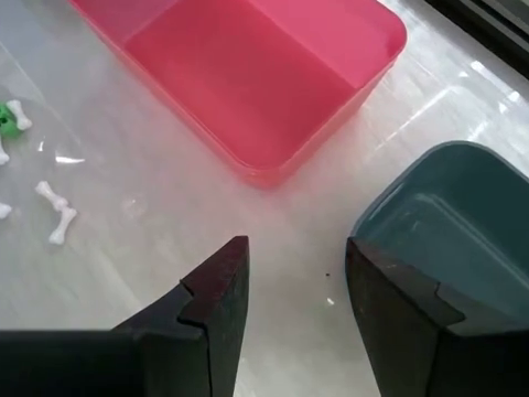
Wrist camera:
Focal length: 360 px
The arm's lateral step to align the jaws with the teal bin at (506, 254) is 136 mm right.
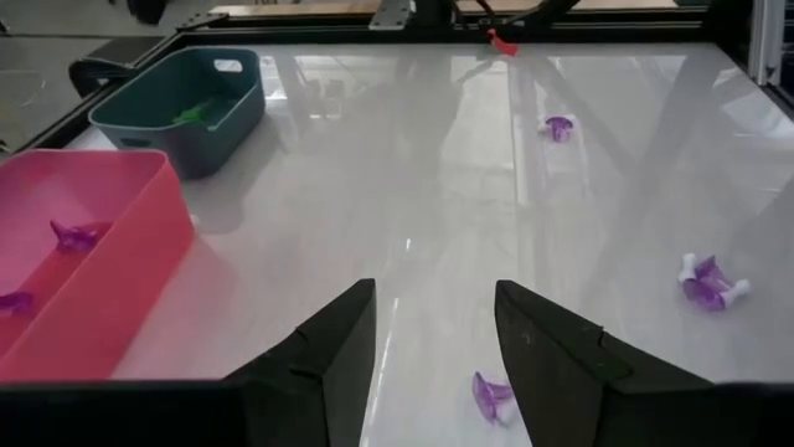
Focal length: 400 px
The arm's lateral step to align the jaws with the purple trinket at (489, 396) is 37 mm right.
